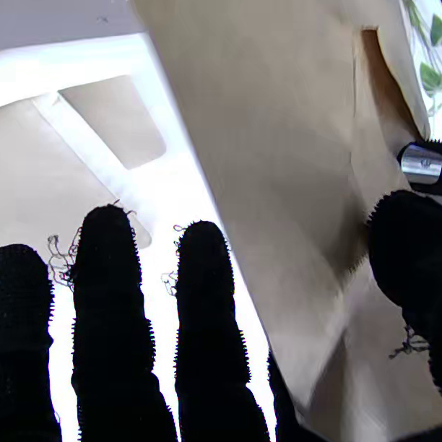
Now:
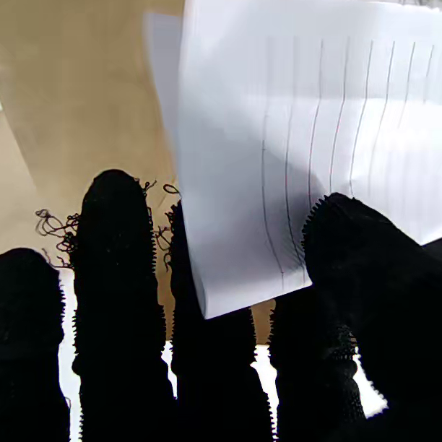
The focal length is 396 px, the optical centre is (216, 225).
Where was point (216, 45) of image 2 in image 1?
out of view
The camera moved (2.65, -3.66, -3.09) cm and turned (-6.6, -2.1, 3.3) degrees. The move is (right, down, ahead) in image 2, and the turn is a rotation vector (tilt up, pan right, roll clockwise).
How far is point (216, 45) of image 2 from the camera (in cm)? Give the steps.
Match in image 1: out of view, so can't triangulate
Depth ≈ 8.3 cm
